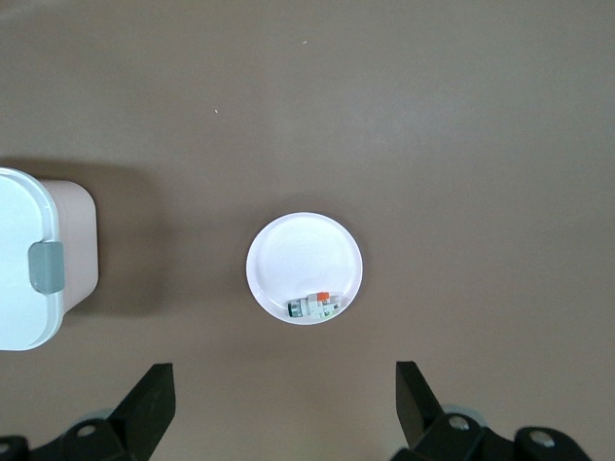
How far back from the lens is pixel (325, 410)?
~67 cm
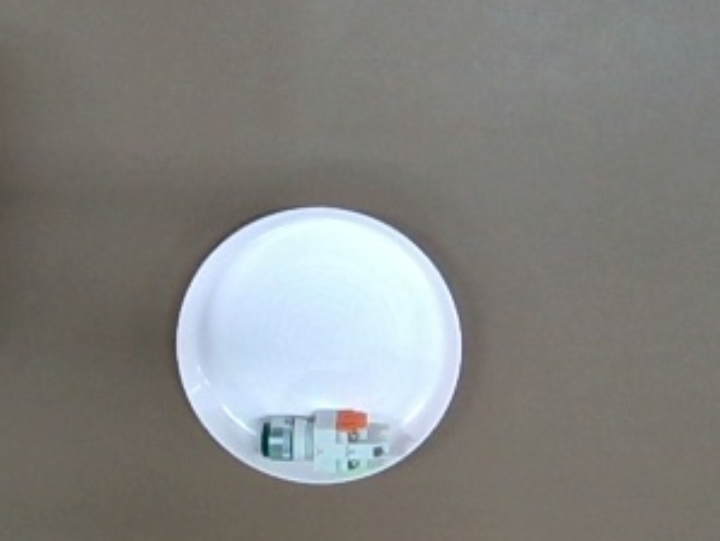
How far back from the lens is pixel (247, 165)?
~61 cm
